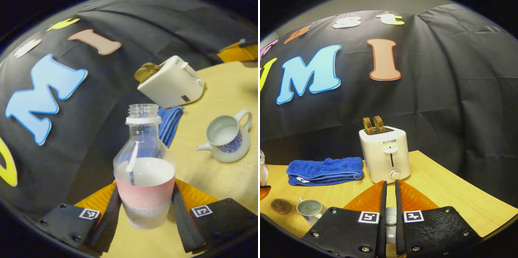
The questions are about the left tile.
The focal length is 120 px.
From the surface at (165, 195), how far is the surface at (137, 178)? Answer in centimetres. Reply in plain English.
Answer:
Somewhere around 4 cm.
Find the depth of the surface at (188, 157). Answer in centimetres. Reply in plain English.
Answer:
The surface at (188, 157) sits about 21 cm away.
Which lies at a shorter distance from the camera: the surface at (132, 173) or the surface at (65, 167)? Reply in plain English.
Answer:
It looks like the surface at (132, 173) is nearer.
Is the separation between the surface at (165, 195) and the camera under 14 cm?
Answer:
yes
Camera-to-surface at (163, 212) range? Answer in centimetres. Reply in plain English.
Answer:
It's roughly 9 cm from the lens.
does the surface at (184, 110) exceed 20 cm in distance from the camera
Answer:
yes
